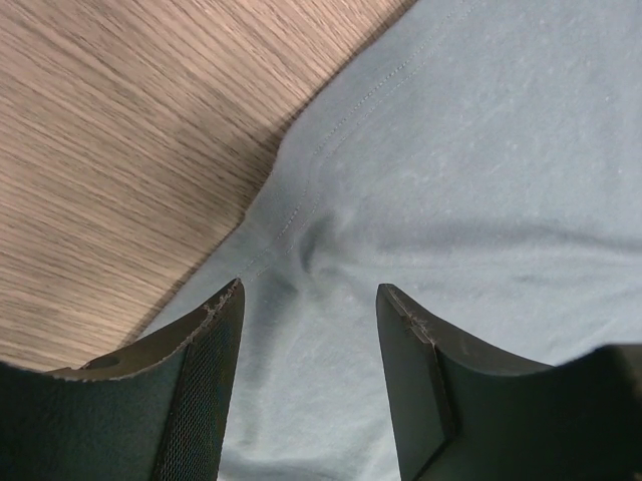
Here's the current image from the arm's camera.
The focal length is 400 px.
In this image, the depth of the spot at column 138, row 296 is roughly 15.7 centimetres.
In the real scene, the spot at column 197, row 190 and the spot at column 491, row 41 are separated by 15.0 centimetres, point to point.
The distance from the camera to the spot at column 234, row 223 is 16.3 centimetres.
